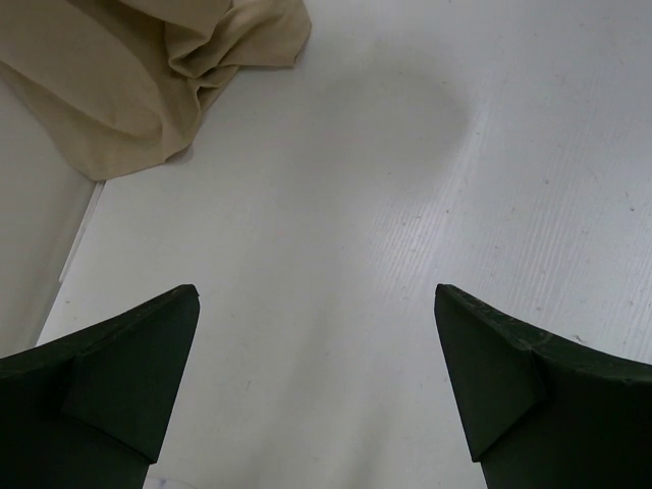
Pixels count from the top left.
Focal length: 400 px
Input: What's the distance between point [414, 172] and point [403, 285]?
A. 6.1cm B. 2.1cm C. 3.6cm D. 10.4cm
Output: D
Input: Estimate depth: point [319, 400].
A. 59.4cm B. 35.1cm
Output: B
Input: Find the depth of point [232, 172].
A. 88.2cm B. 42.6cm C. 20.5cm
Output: B
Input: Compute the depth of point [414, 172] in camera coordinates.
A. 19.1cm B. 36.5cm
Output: B
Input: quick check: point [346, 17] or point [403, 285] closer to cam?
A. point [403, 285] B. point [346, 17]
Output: A
